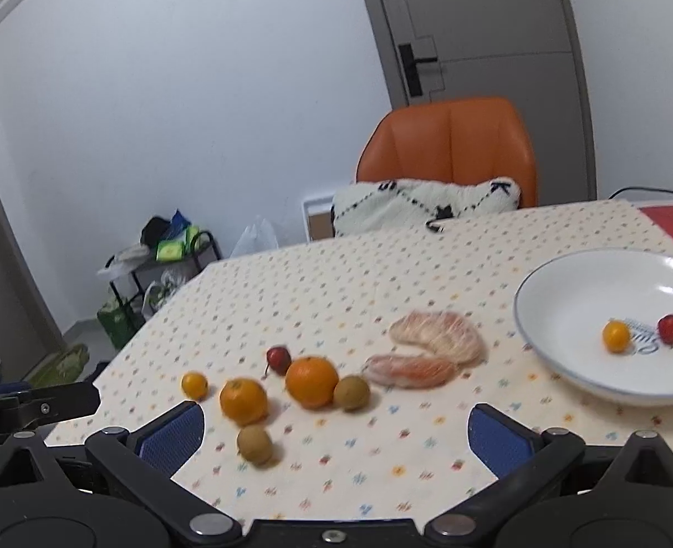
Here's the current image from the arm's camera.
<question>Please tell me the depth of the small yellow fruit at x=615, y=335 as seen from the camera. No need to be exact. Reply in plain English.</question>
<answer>From the viewpoint of this photo, the small yellow fruit at x=615, y=335 is 26 centimeters away.</answer>
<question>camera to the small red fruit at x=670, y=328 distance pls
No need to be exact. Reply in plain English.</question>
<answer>The depth of the small red fruit at x=670, y=328 is 24 centimeters.</answer>
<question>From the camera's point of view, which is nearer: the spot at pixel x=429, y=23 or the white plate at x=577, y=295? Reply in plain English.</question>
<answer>Depth-wise, of the spot at pixel x=429, y=23 and the white plate at x=577, y=295, the nearer is the white plate at x=577, y=295.</answer>
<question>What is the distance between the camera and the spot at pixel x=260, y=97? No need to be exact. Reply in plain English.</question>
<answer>Along the camera's viewing axis, the spot at pixel x=260, y=97 is 177 centimeters out.</answer>
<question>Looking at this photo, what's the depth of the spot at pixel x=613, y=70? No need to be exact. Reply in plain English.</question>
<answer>The z-distance from the camera to the spot at pixel x=613, y=70 is 116 centimeters.</answer>
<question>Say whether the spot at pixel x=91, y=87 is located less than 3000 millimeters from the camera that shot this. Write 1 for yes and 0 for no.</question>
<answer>1</answer>
